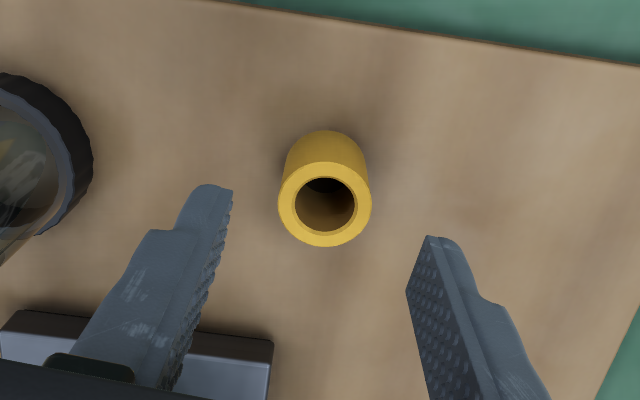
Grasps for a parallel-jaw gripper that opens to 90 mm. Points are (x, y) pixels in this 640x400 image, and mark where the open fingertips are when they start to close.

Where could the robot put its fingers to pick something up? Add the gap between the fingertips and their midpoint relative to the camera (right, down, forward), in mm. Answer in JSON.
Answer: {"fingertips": [[252, 175], [397, 178]], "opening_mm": 52, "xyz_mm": [2, -8, 193]}

